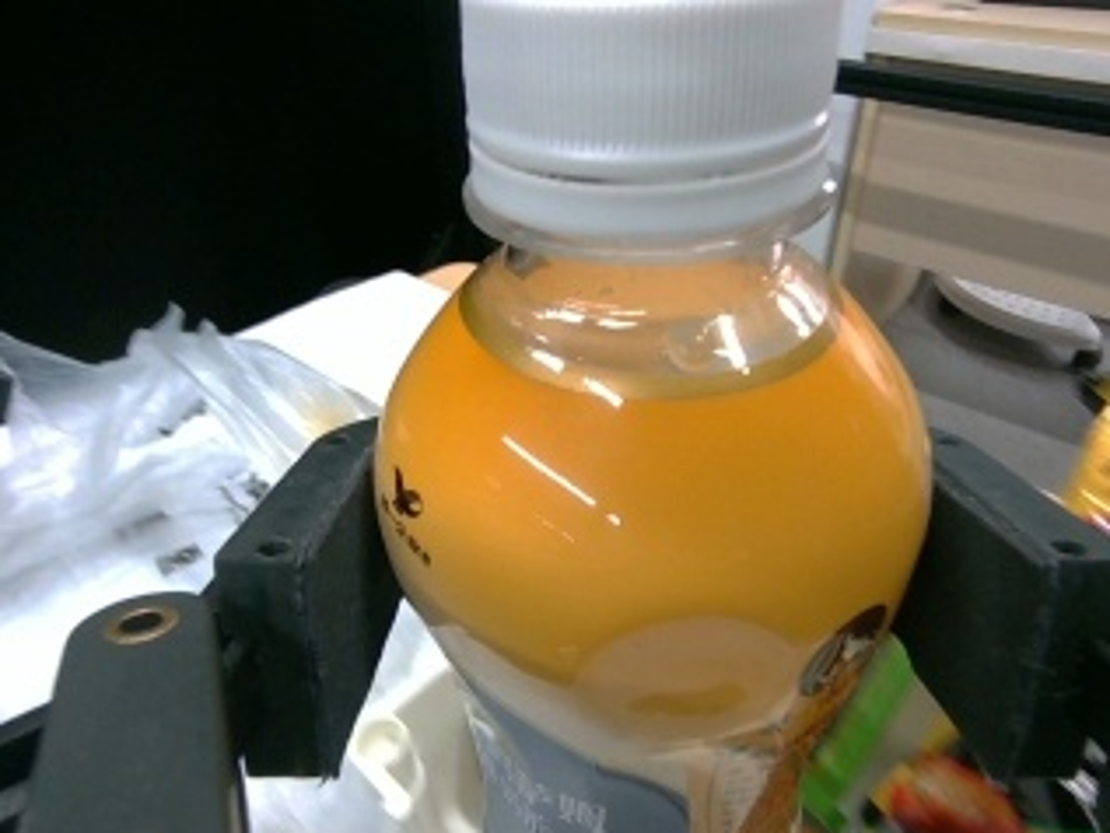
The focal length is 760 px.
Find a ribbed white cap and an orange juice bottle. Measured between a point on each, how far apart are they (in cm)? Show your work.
Ribbed white cap: at (649, 99), depth ≈ 5.3 cm
Orange juice bottle: at (656, 460), depth ≈ 6.2 cm
Offset in the image plane ≈ 2.6 cm
Depth offset = 6.2 - 5.3 = 0.9 cm
Straight-line distance = √(offset in the image plane² + depth offset²) = √(2.6² + 0.9²) = 2.8 cm
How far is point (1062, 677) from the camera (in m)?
0.07
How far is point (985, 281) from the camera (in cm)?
134.2
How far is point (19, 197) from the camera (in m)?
1.12
